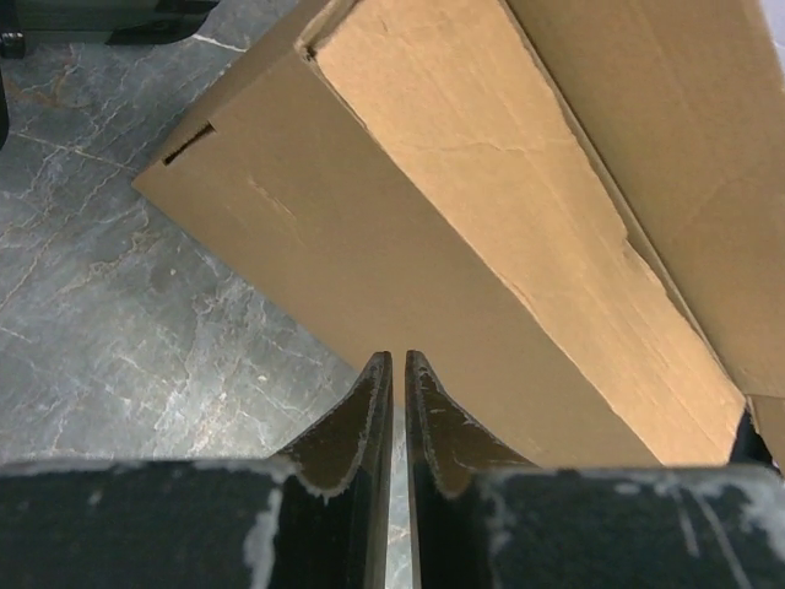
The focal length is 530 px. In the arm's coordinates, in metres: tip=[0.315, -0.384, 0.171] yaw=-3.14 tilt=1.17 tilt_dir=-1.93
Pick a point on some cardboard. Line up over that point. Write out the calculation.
Cardboard: pixel (383, 171)
Where the gripper would land: (200, 372)
Offset right in the image ≈ -0.016 m (measured in the arm's xy plane; from this camera angle, the point appears right of the landing spot)
Offset up in the image ≈ 0.047 m
Image right, in the arm's axes = (cos(yaw), sin(yaw)) = (cos(-3.14), sin(-3.14)) = (-1.000, -0.002)
Image up, in the arm's axes = (-sin(yaw), cos(yaw)) = (0.002, -1.000)
Move = offset right * image right + offset up * image up = -0.016 * (-1.000, -0.002) + 0.047 * (0.002, -1.000) = (0.016, -0.047) m
New position = tip + move = (0.315, -0.384) + (0.016, -0.047) = (0.331, -0.431) m
Distance to move = sqrt(0.016^2 + (-0.047)^2) = 0.050 m
Lined up before the move (within 0.02 m)? 0.050 >= 0.02, so no
